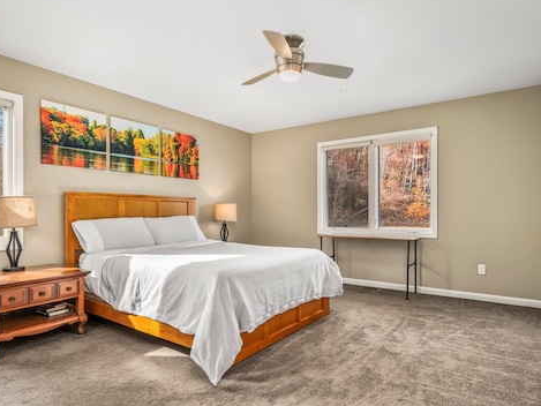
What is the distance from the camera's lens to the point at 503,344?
2829 millimetres

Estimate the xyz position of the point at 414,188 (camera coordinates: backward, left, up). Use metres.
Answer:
(-4.79, -1.99, 0.20)

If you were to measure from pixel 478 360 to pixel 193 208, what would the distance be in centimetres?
390

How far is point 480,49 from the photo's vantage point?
3086 mm

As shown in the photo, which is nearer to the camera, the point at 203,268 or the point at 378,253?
the point at 203,268

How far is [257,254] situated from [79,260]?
191 centimetres

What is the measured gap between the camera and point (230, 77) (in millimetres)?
3851

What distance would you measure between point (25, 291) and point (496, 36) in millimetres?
4304

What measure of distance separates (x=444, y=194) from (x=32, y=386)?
4584 mm

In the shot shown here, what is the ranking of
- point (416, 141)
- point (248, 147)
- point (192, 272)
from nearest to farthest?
point (192, 272), point (416, 141), point (248, 147)

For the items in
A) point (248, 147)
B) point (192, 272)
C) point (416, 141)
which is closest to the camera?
point (192, 272)

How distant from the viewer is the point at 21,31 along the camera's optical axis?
2.95 m

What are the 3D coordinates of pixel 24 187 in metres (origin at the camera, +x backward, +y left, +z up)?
(-3.49, 2.37, 0.15)

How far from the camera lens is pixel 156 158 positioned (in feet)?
15.6

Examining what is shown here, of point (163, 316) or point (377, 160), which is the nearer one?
point (163, 316)

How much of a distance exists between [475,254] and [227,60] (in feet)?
12.0

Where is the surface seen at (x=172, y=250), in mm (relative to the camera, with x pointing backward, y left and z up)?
(-3659, 1008, -497)

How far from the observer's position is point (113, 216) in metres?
4.19

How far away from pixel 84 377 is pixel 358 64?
3446 mm

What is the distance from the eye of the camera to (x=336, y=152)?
18.1 ft

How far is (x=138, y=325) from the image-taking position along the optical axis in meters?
2.97

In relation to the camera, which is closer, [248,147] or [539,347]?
[539,347]

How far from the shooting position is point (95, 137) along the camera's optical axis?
13.4 ft
